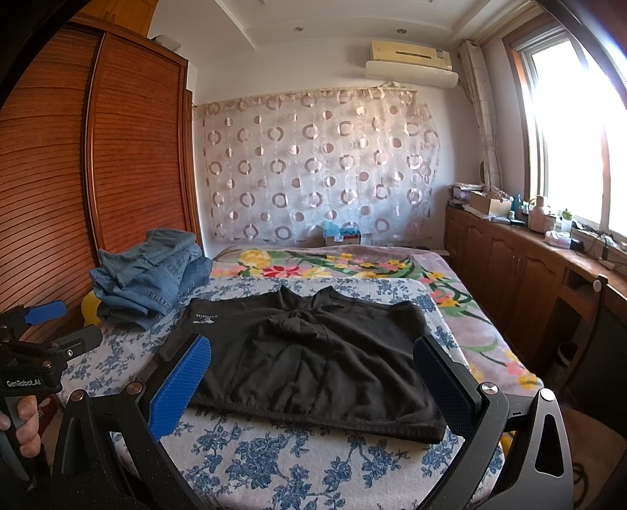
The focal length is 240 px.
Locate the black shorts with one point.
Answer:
(313,353)

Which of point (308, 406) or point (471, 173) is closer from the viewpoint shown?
point (308, 406)

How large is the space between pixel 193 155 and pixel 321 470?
8.692 feet

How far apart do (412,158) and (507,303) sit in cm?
143.4

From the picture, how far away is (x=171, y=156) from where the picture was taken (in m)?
1.141

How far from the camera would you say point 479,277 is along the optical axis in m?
1.451

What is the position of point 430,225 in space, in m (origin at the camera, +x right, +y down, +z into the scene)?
(1.107, -0.413, 2.035)

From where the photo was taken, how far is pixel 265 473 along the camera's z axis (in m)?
0.147

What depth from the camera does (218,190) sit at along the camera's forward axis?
2.208m

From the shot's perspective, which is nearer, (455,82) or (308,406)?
(308,406)

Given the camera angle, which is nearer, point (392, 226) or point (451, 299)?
point (451, 299)

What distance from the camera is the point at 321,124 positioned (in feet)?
6.210

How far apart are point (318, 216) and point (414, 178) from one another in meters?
0.954

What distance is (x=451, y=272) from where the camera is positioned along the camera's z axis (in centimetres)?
117.8

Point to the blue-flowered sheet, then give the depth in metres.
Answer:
(274,462), 0.158 metres

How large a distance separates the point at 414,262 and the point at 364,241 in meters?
0.892

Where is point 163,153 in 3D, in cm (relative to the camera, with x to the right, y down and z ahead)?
(-80.9, -64.6, 107.0)

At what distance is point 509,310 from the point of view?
1086mm

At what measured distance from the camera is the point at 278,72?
175.3 cm
